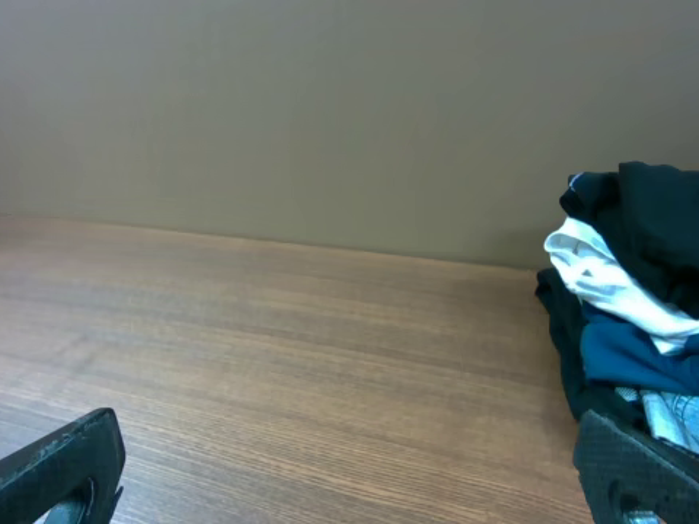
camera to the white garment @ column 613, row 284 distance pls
Looks like 35.8 cm.

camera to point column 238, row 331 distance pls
Looks like 48.3 cm.

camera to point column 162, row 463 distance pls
Looks like 33.1 cm.

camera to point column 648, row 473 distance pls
Looks like 7.3 cm.

